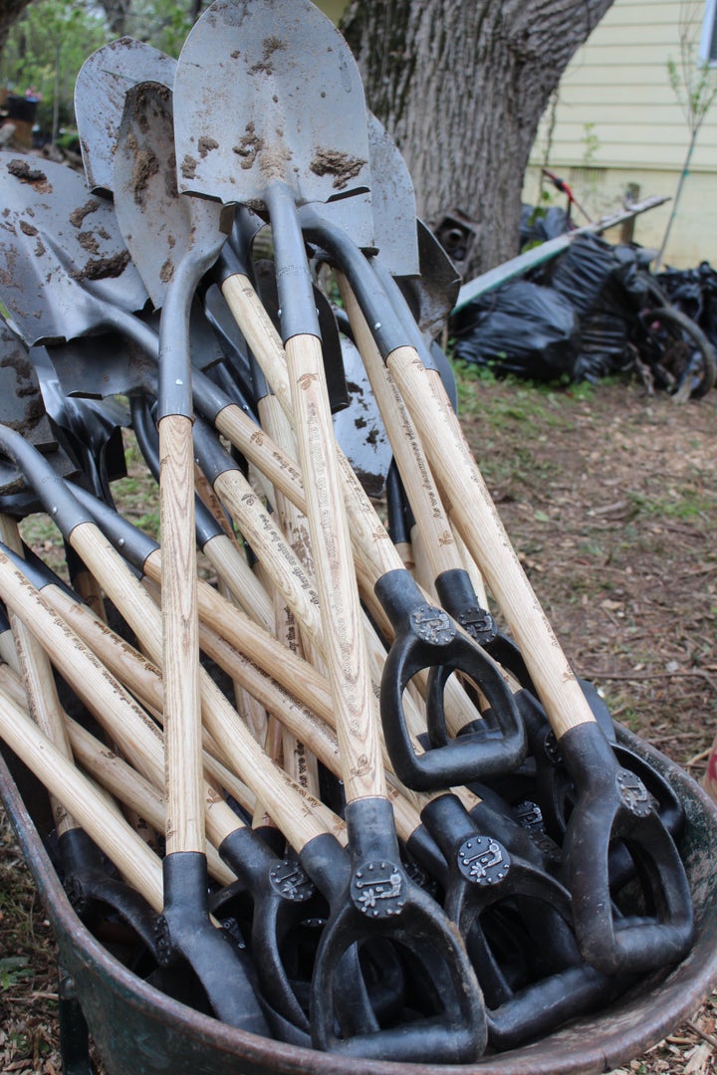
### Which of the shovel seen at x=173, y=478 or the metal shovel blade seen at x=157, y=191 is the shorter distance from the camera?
the shovel

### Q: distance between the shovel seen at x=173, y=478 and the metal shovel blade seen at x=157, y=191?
0.4 m

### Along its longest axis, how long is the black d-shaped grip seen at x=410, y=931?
0.2 m

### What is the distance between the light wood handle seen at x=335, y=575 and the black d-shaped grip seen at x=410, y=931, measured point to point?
0.3 m

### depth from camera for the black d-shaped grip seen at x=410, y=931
1.1 m

